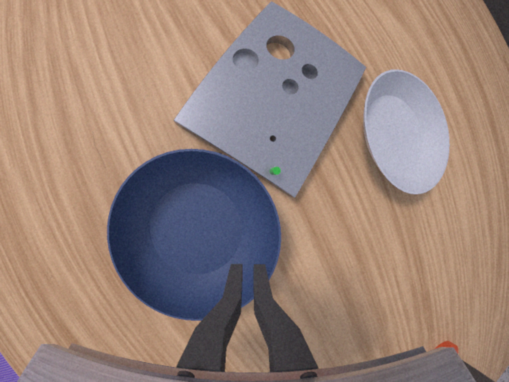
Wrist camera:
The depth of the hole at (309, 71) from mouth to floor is 0.012 meters.
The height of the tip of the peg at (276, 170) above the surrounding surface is 0.010 meters.
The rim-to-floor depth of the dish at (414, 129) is 0.027 meters.
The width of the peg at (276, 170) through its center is 0.006 meters.
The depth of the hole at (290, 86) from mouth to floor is 0.009 meters.
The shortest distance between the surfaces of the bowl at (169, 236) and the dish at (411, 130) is 0.099 meters.
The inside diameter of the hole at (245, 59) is 0.022 meters.
